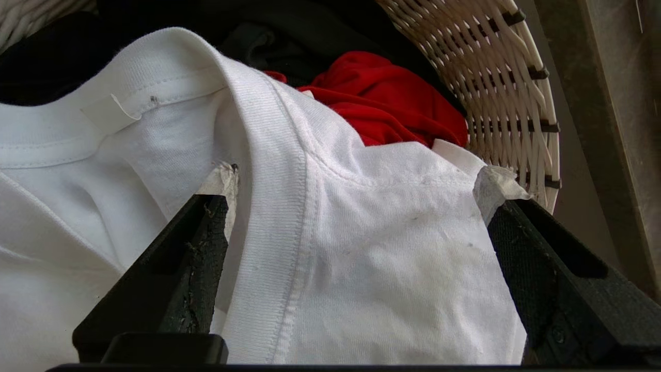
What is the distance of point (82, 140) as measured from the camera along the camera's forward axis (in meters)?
0.129

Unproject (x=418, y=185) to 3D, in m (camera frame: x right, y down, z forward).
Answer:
(0.035, 0.000, 0.140)

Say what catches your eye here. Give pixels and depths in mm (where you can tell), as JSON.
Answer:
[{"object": "basket", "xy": [506, 93], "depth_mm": 222}, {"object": "black cloth", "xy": [52, 52]}, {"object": "red cloth", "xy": [392, 103], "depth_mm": 198}]

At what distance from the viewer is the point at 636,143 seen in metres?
0.379

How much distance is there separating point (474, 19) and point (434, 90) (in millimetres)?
46

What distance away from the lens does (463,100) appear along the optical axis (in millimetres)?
253

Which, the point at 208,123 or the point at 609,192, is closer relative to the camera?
the point at 208,123

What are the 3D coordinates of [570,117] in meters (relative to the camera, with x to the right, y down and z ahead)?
(0.279, -0.081, 0.395)

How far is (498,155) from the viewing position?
0.252 m

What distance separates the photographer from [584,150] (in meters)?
0.410

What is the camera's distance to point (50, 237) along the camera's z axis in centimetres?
12.2

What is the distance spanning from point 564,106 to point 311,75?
348mm

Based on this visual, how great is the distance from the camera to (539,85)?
206 millimetres

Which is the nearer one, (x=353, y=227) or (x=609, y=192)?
(x=353, y=227)

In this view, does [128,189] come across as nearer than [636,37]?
Yes

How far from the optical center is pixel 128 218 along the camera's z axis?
5.14 inches

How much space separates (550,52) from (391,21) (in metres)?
0.236
